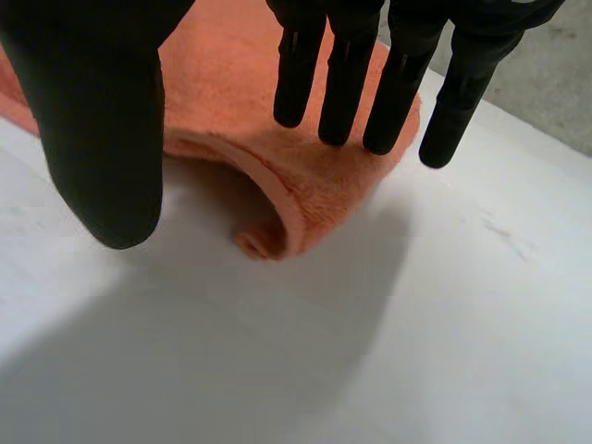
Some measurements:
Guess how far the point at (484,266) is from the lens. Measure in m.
0.18m.

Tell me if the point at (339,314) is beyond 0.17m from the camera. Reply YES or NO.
NO.

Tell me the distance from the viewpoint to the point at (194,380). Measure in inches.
4in.

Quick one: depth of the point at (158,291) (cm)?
12cm.

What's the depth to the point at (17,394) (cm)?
9cm.

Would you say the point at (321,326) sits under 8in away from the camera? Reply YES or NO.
YES.

